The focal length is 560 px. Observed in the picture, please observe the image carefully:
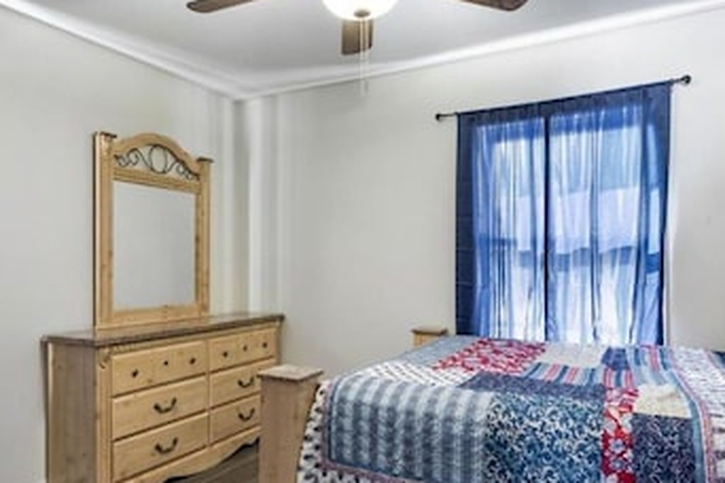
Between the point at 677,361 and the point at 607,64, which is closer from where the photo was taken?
the point at 677,361

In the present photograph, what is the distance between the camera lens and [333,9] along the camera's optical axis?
6.08 feet

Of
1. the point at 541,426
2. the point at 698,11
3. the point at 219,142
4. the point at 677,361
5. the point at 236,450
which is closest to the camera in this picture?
the point at 541,426

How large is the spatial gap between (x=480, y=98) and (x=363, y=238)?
3.90ft

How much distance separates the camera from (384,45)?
3.42 meters

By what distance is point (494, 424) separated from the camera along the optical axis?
1.75 m

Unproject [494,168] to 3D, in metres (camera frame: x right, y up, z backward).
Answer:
(0.79, 0.44, -3.44)

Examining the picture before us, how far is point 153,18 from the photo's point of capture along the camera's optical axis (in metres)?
3.01

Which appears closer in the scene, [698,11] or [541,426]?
[541,426]

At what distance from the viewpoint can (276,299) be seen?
4221 mm

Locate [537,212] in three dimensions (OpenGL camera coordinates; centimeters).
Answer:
(100, 16, -329)

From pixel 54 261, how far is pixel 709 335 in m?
3.50

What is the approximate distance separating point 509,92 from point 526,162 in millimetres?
475

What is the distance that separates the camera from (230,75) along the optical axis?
3.93 m

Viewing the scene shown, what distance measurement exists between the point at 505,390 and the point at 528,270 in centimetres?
145

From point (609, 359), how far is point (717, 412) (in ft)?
3.05

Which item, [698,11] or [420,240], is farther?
[420,240]

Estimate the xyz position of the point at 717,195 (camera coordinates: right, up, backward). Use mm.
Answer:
(1808, 227, -2958)

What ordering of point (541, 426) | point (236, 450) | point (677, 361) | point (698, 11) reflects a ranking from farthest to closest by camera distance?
point (236, 450), point (698, 11), point (677, 361), point (541, 426)

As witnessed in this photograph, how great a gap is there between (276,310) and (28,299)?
1.78 m

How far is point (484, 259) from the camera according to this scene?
344cm

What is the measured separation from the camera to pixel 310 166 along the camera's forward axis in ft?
13.5

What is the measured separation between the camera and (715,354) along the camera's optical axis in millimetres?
2665
